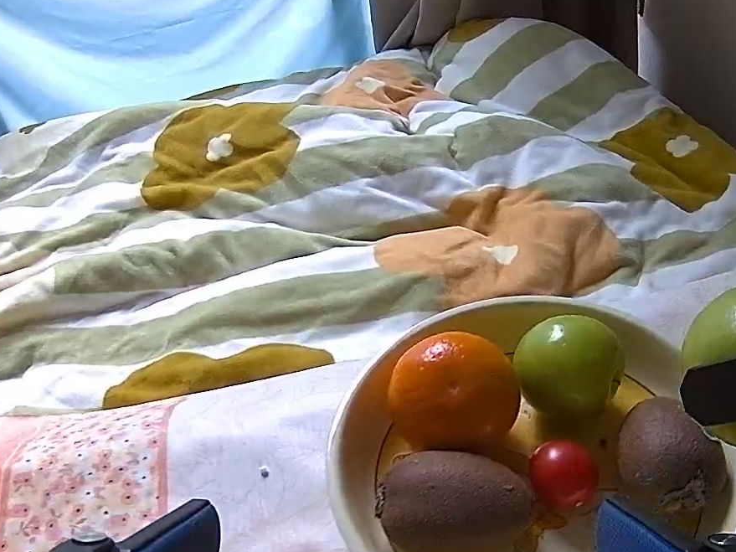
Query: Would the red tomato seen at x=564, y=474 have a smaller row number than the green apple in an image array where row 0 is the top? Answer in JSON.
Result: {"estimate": "no"}
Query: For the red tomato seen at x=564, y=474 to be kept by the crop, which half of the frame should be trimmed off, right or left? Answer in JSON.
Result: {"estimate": "left"}
